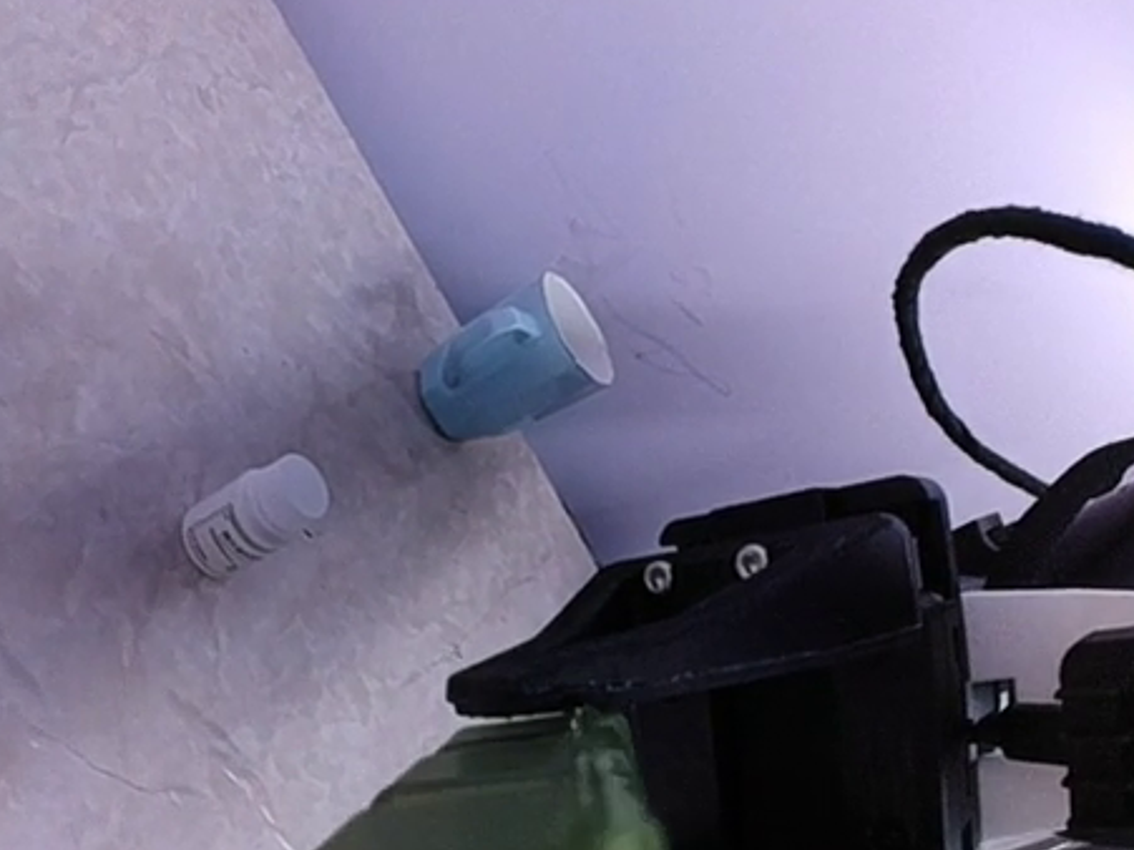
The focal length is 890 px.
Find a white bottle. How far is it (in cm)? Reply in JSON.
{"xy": [275, 506], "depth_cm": 33.5}
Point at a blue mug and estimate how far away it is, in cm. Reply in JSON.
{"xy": [531, 355], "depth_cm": 53.1}
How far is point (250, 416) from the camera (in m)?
0.426
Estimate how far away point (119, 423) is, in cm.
34.7
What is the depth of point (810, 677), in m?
0.159
